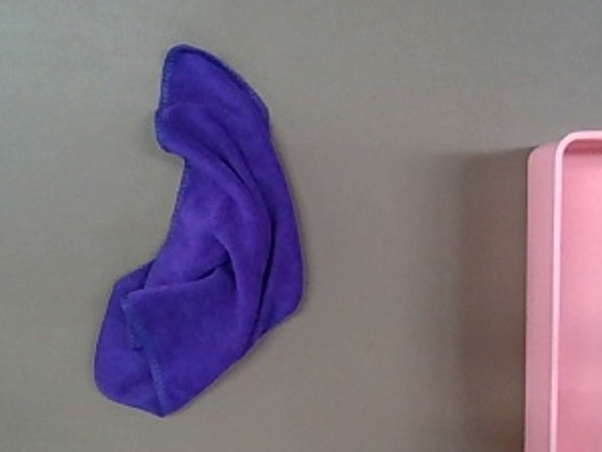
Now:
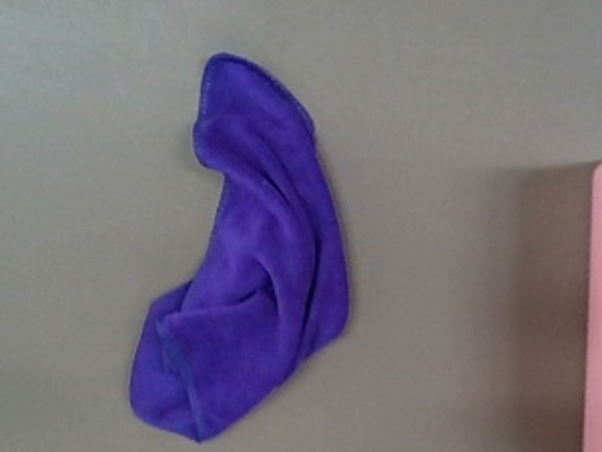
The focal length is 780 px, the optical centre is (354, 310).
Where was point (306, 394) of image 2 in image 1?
[263, 369]
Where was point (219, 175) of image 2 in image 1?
[179, 160]
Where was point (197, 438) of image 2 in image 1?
[160, 413]
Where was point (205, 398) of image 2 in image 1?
[167, 373]
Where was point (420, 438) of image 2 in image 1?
[372, 410]
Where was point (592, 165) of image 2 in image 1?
[528, 150]
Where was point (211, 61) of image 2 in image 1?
[171, 52]
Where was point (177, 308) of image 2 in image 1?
[140, 285]
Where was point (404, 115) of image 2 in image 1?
[353, 104]
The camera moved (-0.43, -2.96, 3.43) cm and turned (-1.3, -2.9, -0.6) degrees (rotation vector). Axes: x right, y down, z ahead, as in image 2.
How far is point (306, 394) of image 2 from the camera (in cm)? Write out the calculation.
Match in image 1: (263, 369)
Lens distortion: small
Corrected for the turn = (263, 369) rotated by (1.3, 2.9, 0.6) degrees = (302, 350)
Shift in y = 350 - 394 = -44 px
Pixels from centre = 350 - 310 = 40 px
Depth = (focal length · move down - pixels from centre · move ahead) / shift = (780 · (-2.96) - 40 · 3.43) / (-44) = (-2308.8 - 137.2) / (-44) = -2446 / (-44) = 55.6 cm
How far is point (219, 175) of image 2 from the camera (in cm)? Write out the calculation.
Match in image 1: (179, 160)
Lens distortion: small
Corrected for the turn = (179, 160) rotated by (1.3, 2.9, 0.6) degrees = (221, 142)
Shift in y = 142 - 175 = -33 px
Pixels from centre = 142 - 310 = -168 px
Depth = (focal length · move down - pixels from centre · move ahead) / shift = (780 · (-2.96) - (-168) · 3.43) / (-33) = (-2308.8 - (-576.24)) / (-33) = -1732.56 / (-33) = 52.5 cm
